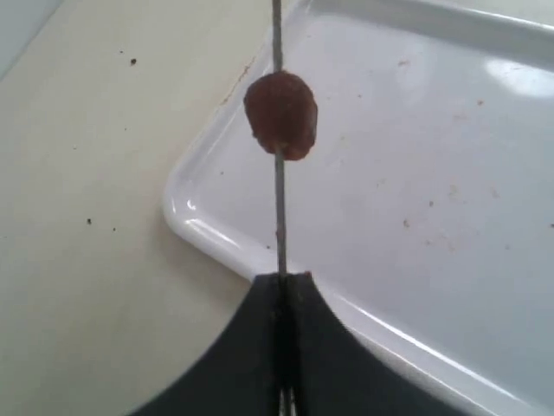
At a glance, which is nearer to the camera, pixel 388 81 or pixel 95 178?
pixel 388 81

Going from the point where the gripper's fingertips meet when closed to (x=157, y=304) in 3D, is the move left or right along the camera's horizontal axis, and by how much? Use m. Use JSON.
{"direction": "left", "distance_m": 0.067}

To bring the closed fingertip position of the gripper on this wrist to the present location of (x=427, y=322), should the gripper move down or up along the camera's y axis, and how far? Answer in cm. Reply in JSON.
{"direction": "down", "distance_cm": 2.9}

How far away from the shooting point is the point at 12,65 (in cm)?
35.7

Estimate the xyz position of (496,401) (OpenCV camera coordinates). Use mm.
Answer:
(90, 87, 176)

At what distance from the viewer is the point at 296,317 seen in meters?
0.09

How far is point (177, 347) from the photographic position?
0.22 metres

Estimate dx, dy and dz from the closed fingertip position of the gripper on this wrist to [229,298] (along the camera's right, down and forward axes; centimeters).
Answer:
(-2.6, 2.6, 10.8)

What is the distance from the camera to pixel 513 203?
0.690 feet

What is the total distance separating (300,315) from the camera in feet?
0.30

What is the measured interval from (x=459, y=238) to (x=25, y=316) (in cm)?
24.7

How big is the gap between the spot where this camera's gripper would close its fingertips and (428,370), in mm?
105

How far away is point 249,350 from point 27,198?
10.82 inches

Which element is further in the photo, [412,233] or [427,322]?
[412,233]

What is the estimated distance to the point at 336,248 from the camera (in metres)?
0.22

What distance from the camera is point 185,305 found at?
232 mm

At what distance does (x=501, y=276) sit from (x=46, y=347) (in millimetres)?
242

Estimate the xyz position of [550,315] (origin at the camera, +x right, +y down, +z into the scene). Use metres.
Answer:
(0.119, 0.054, 0.186)

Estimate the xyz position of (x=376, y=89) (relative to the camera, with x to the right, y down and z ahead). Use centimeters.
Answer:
(6.2, -6.1, 26.1)

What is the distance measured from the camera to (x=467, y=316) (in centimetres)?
19.3

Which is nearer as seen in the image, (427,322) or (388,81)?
(427,322)

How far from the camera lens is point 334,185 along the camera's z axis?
23.9 centimetres

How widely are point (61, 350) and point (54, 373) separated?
0.038ft

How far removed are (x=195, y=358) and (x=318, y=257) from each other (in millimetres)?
81

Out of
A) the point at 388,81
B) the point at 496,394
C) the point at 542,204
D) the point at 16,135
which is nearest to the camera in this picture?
the point at 496,394

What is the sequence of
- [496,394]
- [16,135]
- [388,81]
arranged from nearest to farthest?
[496,394] → [388,81] → [16,135]

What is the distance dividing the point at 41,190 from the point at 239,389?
280 millimetres
